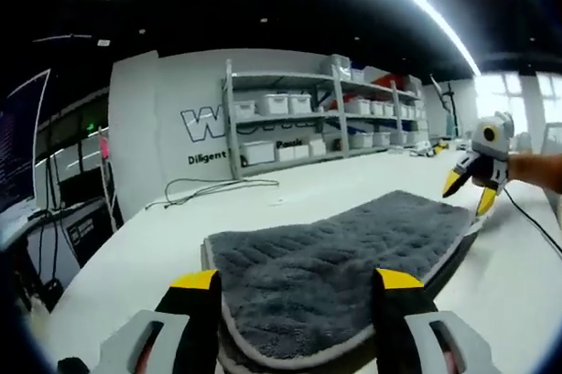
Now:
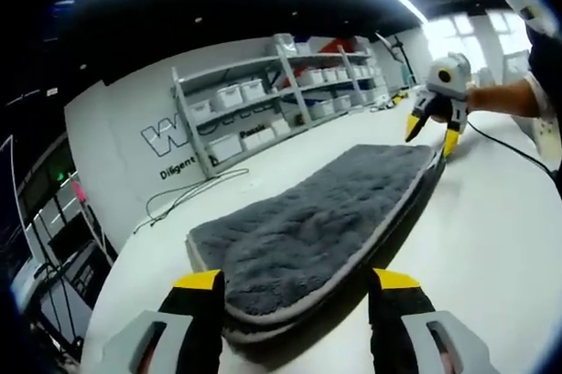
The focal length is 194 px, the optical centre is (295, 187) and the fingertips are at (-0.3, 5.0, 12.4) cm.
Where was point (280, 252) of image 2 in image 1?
[306, 292]
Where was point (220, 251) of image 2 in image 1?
[238, 269]
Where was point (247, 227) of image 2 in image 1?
[273, 251]
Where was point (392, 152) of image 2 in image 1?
[432, 207]
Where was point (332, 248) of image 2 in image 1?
[362, 301]
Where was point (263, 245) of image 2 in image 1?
[287, 278]
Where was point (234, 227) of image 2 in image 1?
[259, 247]
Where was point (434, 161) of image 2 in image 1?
[473, 228]
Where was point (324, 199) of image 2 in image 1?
[359, 243]
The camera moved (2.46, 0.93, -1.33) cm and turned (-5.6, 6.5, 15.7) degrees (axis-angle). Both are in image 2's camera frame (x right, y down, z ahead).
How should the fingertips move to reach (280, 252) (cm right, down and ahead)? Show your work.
Same point in image 1: (306, 292)
Lens distortion: too large to triangulate
Depth by eye ≈ 14.4 cm
Right of the camera ≈ -1.2 cm
Down from the camera ≈ 5.0 cm
Offset = (right, down, depth) - fingertips = (-1.2, 5.0, 14.4) - (-0.3, 5.0, 12.4) = (-0.9, 0.0, 2.0) cm
Between the fingers? no
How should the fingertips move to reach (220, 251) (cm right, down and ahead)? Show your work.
Same point in image 1: (238, 269)
Lens distortion: too large to triangulate
Depth by eye ≈ 16.0 cm
Right of the camera ≈ -6.8 cm
Down from the camera ≈ 5.7 cm
Offset = (right, down, depth) - fingertips = (-6.8, 5.7, 16.0) - (-0.3, 5.0, 12.4) = (-6.5, 0.7, 3.6) cm
Between the fingers? no
